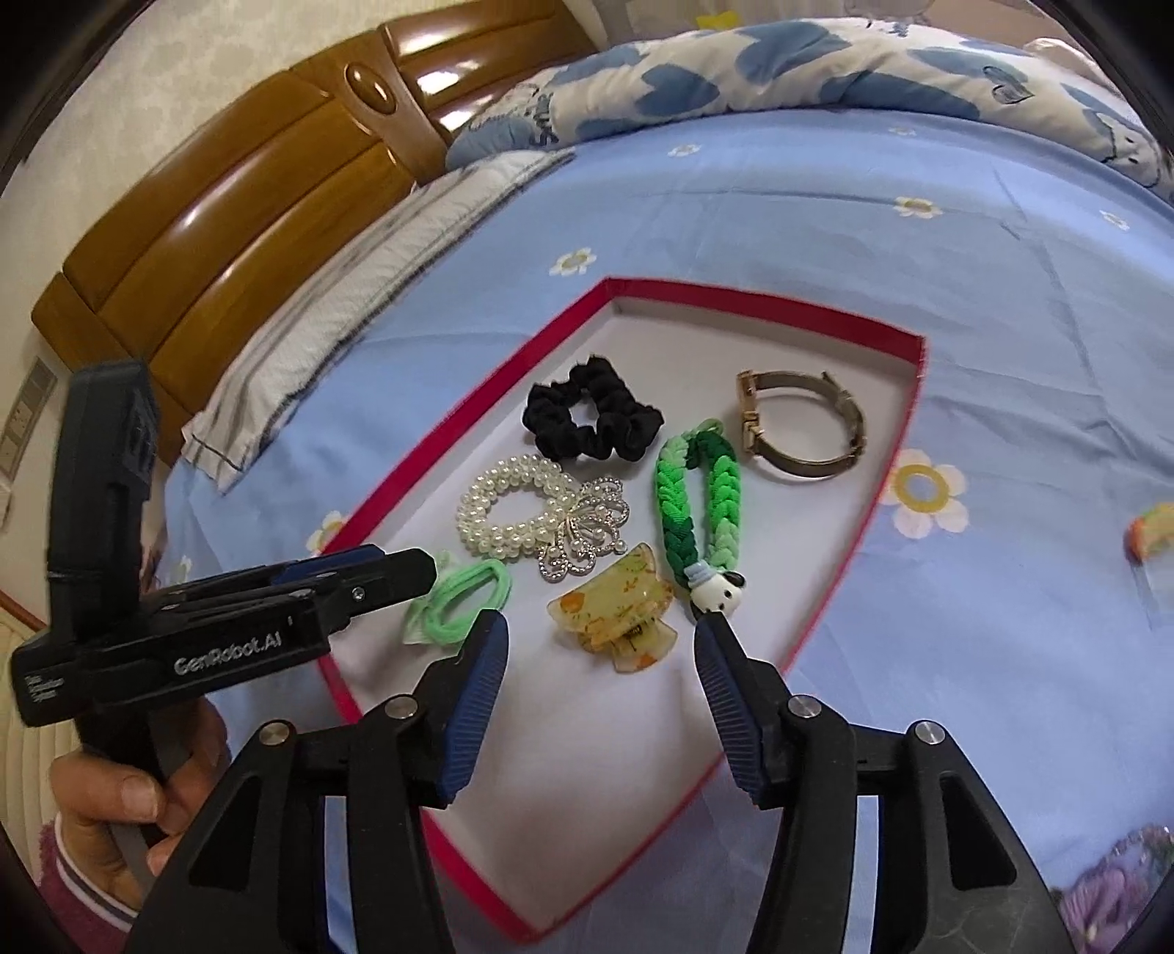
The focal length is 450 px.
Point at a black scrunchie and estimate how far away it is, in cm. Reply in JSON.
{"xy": [625, 428], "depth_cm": 20.0}
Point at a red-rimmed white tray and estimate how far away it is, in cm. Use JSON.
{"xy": [593, 756], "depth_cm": 14.0}
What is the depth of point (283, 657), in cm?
9.2
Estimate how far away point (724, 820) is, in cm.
11.5
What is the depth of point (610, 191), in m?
0.453
